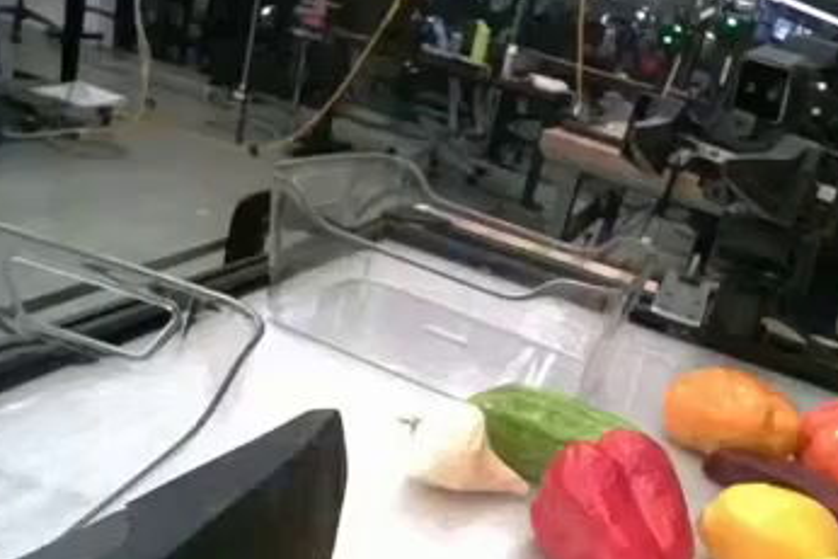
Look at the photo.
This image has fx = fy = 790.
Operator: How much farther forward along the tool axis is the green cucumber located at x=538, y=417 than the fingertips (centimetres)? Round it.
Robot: 30 centimetres.
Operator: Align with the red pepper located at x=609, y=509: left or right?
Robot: Right.
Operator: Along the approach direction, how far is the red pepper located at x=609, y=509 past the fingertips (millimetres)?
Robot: 206 millimetres.
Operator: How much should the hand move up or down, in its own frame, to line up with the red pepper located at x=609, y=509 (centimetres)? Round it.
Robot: You'd move 15 centimetres down.
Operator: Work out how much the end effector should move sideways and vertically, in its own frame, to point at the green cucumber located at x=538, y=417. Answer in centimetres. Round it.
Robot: Left by 1 centimetre and down by 15 centimetres.
